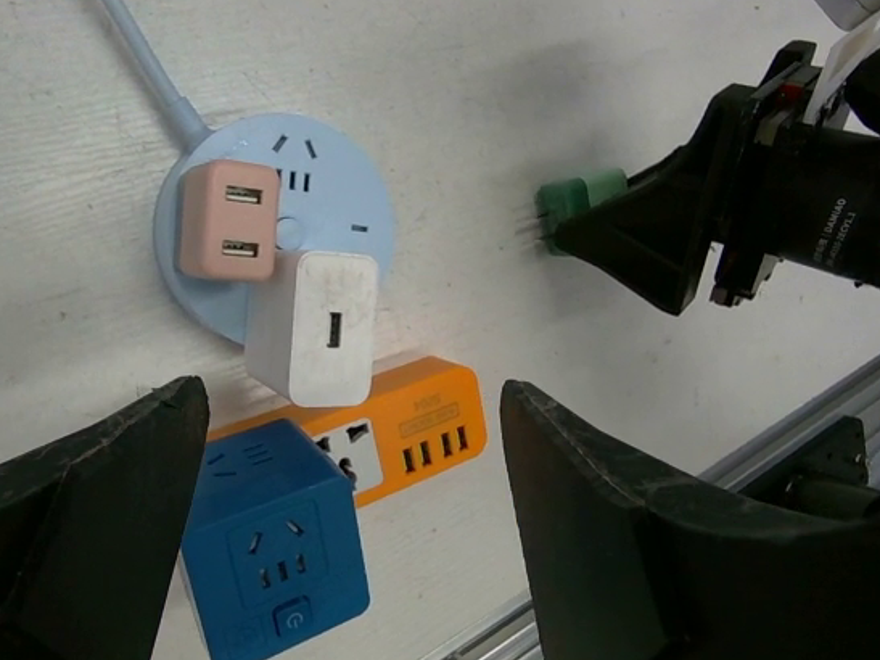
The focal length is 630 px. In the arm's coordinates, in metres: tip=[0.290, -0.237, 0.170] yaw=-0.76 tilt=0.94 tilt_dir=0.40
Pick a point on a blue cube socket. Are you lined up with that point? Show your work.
Blue cube socket: pixel (274, 559)
Going straight down, the gripper lands at: (203, 343)
Gap right in the image ≈ 0.002 m
Gap up in the image ≈ -0.066 m
Image right, in the arm's axes = (cos(yaw), sin(yaw)) = (cos(-0.76), sin(-0.76)) = (0.725, -0.689)
Image up, in the arm's axes = (-sin(yaw), cos(yaw)) = (0.689, 0.725)
Move = gap right × image right + gap up × image up = 0.002 × (0.725, -0.689) + (-0.066) × (0.689, 0.725) = (-0.044, -0.049) m
Goal = tip + move = (0.290, -0.237) + (-0.044, -0.049) = (0.246, -0.286) m
Distance to move = √((-0.044)² + (-0.049)²) = 0.066 m
Lined up (within 0.02 m)? 0.066 ≥ 0.02, so no
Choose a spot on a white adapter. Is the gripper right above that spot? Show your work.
White adapter: pixel (312, 313)
Going straight down, the gripper lands at: (203, 343)
Gap right in the image ≈ 0.017 m
Gap up in the image ≈ 0.017 m
Image right, in the arm's axes = (cos(yaw), sin(yaw)) = (cos(-0.76), sin(-0.76)) = (0.725, -0.689)
Image up, in the arm's axes = (-sin(yaw), cos(yaw)) = (0.689, 0.725)
Move = gap right × image right + gap up × image up = 0.017 × (0.725, -0.689) + 0.017 × (0.689, 0.725) = (0.024, 0.001) m
Goal = tip + move = (0.290, -0.237) + (0.024, 0.001) = (0.314, -0.236) m
Distance to move = √(0.024² + 0.001²) = 0.024 m
Lined up (within 0.02 m)? 0.024 ≥ 0.02, so no
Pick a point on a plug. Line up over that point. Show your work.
Plug: pixel (230, 197)
Going straight down, the gripper lands at: (203, 343)
Gap right in the image ≈ -0.008 m, after correcting for the viewing angle (in raw pixels, the point is right of the landing spot)
Gap up in the image ≈ 0.055 m
Image right, in the arm's axes = (cos(yaw), sin(yaw)) = (cos(-0.76), sin(-0.76)) = (0.725, -0.689)
Image up, in the arm's axes = (-sin(yaw), cos(yaw)) = (0.689, 0.725)
Move = gap right × image right + gap up × image up = -0.008 × (0.725, -0.689) + 0.055 × (0.689, 0.725) = (0.032, 0.045) m
Goal = tip + move = (0.290, -0.237) + (0.032, 0.045) = (0.322, -0.192) m
Distance to move = √(0.032² + 0.045²) = 0.055 m
Lined up already (within 0.02 m)? 0.055 ≥ 0.02, so no
